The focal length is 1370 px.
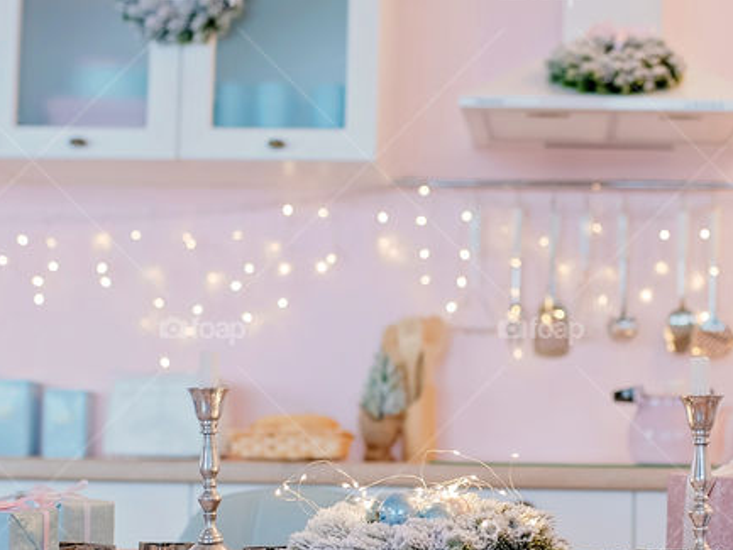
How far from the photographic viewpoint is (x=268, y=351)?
2.98 meters

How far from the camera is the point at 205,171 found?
288 cm

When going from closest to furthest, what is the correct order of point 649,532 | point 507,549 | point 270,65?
point 507,549
point 649,532
point 270,65

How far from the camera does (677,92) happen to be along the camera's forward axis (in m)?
2.56

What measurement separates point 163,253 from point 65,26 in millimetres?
512

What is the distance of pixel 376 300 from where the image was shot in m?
2.97

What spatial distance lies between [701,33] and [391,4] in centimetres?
67

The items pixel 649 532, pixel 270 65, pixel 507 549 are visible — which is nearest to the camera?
pixel 507 549

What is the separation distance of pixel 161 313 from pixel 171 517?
64 cm

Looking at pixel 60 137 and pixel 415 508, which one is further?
pixel 60 137

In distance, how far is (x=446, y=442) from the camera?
113 inches

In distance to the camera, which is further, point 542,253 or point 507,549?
point 542,253

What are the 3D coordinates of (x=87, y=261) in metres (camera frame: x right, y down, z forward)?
(-0.60, -0.03, 3.06)

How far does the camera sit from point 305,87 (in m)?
2.75

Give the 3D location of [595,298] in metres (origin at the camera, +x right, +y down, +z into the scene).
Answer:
(0.49, 0.05, 2.90)

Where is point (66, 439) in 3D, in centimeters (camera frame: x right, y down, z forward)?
(-60, 33, 283)

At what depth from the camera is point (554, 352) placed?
2.88m

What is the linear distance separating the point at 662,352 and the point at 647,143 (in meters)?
0.44

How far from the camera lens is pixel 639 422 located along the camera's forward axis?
267 cm

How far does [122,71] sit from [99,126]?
12 cm

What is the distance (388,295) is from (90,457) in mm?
699

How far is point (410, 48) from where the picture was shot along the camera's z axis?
303 centimetres
